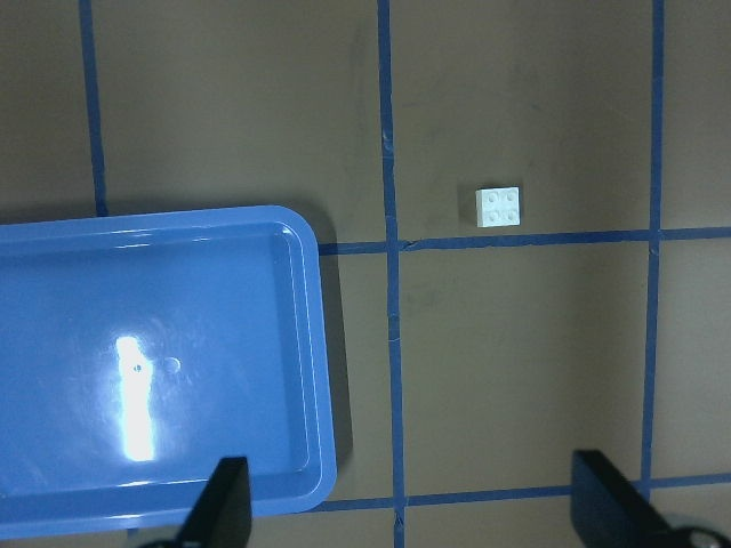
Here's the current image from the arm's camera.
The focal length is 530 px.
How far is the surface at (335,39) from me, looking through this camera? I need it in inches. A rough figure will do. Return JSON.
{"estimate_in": 17}
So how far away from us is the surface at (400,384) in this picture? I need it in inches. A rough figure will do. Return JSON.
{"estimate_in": 19}
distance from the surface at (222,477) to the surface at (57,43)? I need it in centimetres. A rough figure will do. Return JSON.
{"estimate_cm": 44}
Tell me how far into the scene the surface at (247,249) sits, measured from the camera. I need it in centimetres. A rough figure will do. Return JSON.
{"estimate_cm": 46}
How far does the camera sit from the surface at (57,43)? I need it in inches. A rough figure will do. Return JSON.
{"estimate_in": 17}
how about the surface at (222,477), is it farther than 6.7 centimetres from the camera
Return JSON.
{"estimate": true}
